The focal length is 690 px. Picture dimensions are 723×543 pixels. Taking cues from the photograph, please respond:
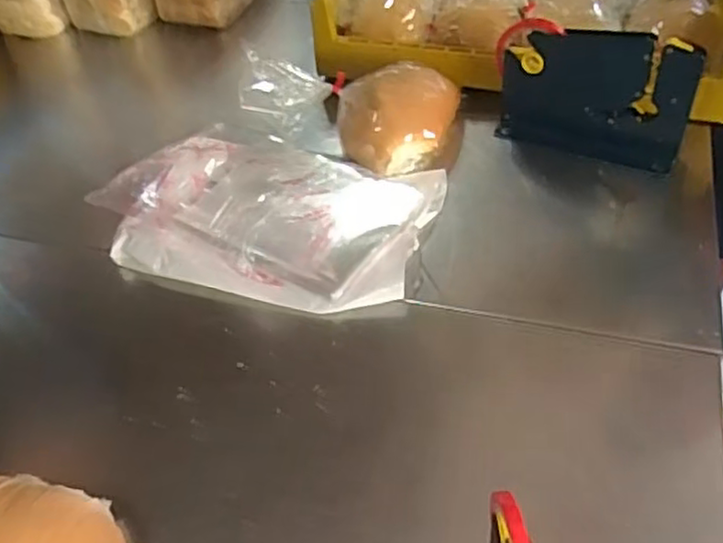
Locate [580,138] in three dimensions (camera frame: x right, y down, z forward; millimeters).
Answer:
(262, -160, 823)

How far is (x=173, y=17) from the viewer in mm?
1092

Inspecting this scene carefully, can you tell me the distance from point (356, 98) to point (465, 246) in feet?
0.735

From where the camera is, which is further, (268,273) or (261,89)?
(261,89)

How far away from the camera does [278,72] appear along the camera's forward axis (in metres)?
0.827

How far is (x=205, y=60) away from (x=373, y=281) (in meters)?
0.606

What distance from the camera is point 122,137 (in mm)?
1163

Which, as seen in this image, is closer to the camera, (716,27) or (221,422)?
(221,422)

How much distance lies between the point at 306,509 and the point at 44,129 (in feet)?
2.829

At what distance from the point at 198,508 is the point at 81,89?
0.828m

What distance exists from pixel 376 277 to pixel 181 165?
0.978 feet

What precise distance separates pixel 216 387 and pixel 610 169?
0.526 meters

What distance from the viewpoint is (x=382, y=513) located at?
1.838 feet

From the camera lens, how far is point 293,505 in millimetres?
571

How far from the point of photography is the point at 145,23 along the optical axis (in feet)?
3.589

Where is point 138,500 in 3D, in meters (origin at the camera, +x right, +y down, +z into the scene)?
(-0.188, 0.193, 0.578)

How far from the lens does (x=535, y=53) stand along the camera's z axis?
2.574 feet

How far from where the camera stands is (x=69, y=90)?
114.3 centimetres

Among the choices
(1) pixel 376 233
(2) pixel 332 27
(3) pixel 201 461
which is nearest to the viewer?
(3) pixel 201 461

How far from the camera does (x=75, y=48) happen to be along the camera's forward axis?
3.699 feet

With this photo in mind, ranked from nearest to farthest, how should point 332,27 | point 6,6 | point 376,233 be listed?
point 376,233 → point 332,27 → point 6,6

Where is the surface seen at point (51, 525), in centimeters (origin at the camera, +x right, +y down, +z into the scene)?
(-22.6, 18.5, 50.1)

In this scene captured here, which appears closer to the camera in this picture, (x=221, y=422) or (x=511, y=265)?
(x=221, y=422)
